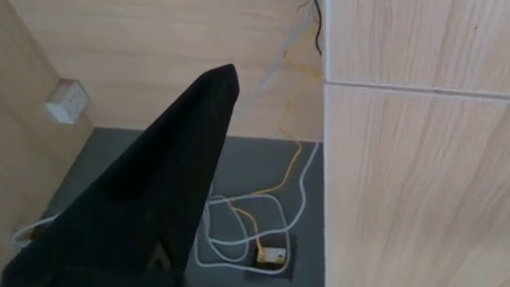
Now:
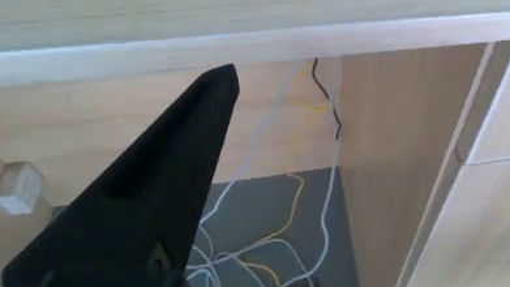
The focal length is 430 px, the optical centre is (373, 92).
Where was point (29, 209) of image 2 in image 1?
[71, 121]
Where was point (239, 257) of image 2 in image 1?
[231, 203]
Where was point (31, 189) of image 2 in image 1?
[76, 105]
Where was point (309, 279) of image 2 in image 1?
[287, 236]
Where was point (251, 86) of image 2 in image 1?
[257, 45]
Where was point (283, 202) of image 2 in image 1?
[281, 163]
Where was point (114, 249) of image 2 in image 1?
on the gripper
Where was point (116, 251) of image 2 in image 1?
on the gripper
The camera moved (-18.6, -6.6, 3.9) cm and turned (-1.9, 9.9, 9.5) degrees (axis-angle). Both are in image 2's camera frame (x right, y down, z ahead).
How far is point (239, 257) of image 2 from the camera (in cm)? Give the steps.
In image 1: (231, 203)
Lens distortion: small
Without the rotation = (231, 203) rotated by (1.9, -9.9, -9.5) degrees = (166, 225)
Shift in x = 166 − 239 = -73 px
Pixels from centre = 166 − 373 = -207 px
Depth = (focal length × move right − pixels from centre × move ahead) ÷ shift = (430 × (-18.6) − (-207) × 3.9) ÷ (-73) = (-7998 − (-807.3)) ÷ (-73) = -7190.7 ÷ (-73) = 98.5 cm
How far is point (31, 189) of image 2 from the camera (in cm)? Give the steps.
In image 1: (76, 105)
Lens distortion: small
Without the rotation = (76, 105) rotated by (1.9, -9.9, -9.5) degrees = (-42, 155)
Shift in x = -42 − 31 = -73 px
Pixels from centre = -42 − 373 = -415 px
Depth = (focal length × move right − pixels from centre × move ahead) ÷ shift = (430 × (-18.6) − (-415) × 3.9) ÷ (-73) = (-7998 − (-1618.5)) ÷ (-73) = -6379.5 ÷ (-73) = 87.4 cm
